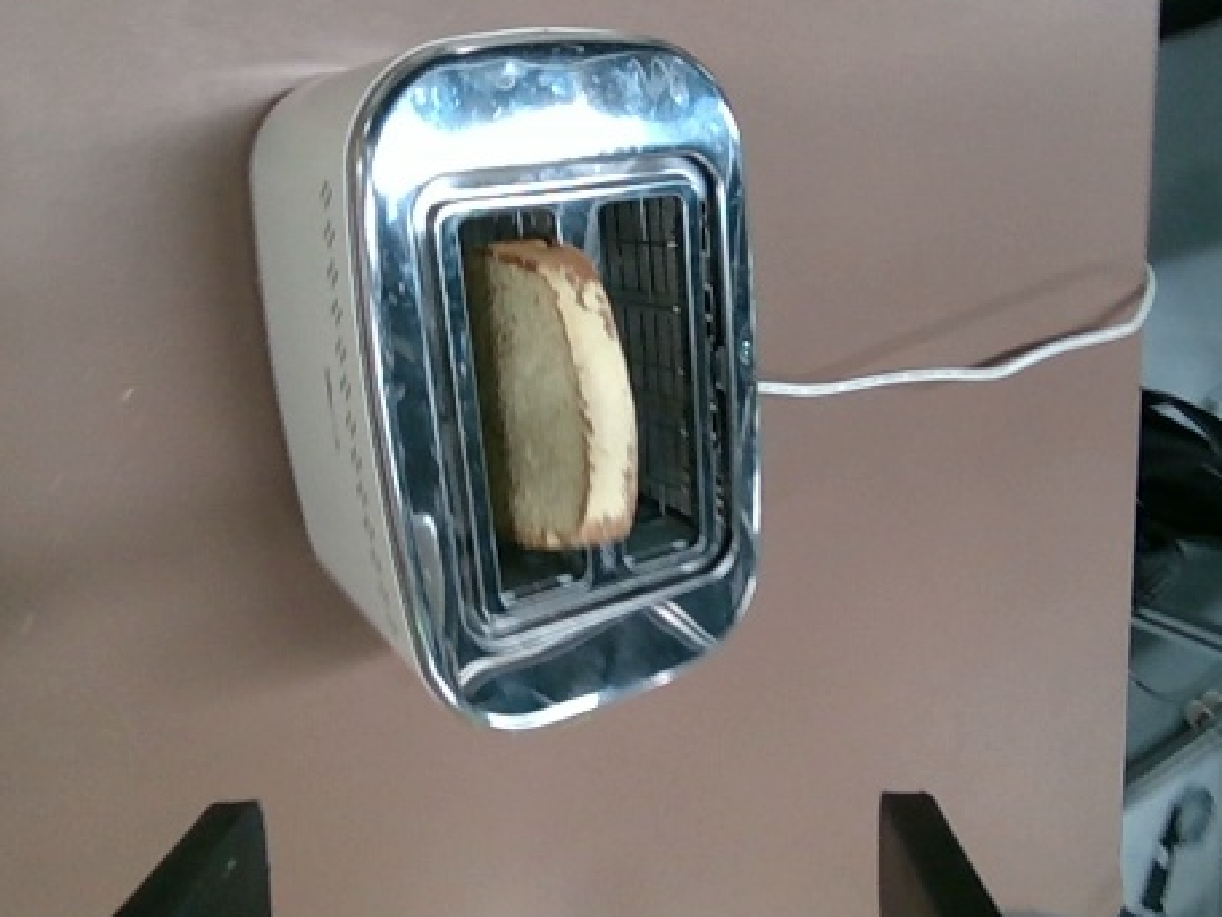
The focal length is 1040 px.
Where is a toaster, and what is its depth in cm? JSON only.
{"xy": [588, 138], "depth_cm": 35.1}
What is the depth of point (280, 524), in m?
0.505
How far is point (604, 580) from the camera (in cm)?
39.6
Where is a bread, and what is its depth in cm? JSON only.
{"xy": [550, 363], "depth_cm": 34.0}
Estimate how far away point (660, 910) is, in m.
0.691
